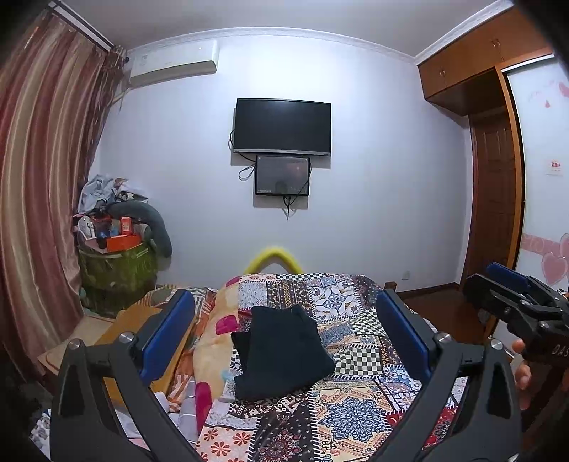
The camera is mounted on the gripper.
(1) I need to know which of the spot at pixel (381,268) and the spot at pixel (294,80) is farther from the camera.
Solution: the spot at pixel (381,268)
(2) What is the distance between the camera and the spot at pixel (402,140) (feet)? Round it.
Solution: 5 feet
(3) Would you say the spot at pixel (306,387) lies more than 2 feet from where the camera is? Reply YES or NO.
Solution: NO
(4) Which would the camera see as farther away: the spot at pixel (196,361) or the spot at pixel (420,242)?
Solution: the spot at pixel (420,242)
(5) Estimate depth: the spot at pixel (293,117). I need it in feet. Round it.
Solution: 5 feet
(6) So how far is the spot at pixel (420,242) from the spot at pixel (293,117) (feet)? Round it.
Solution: 5 feet
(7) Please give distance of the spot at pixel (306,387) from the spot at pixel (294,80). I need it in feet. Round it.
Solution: 6 feet
